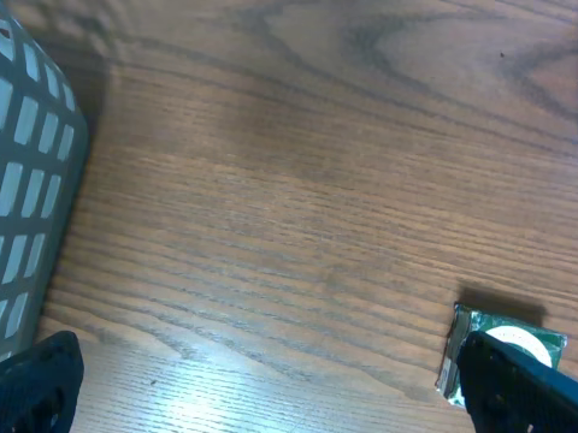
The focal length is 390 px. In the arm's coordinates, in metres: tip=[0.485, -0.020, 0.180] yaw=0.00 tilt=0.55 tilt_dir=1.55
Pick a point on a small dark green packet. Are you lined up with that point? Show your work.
Small dark green packet: pixel (541, 342)
Spot straight below the gripper: (263, 287)
Offset right in the picture: about 0.178 m
Offset up in the picture: about -0.031 m
Picture right, in the arm's axes = (cos(yaw), sin(yaw)) = (cos(0.00), sin(0.00)) = (1.000, 0.000)
Picture up, in the arm's axes = (-sin(yaw), cos(yaw)) = (0.000, 1.000)
Move = offset right * picture right + offset up * picture up = 0.178 * (1.000, 0.000) + (-0.031) * (0.000, 1.000) = (0.178, -0.031) m
Target = tip + move = (0.485, -0.020) + (0.178, -0.031) = (0.663, -0.051) m
Distance to move = sqrt(0.178^2 + (-0.031)^2) = 0.181 m
Lined up (within 0.02 m)? 0.181 >= 0.02, so no
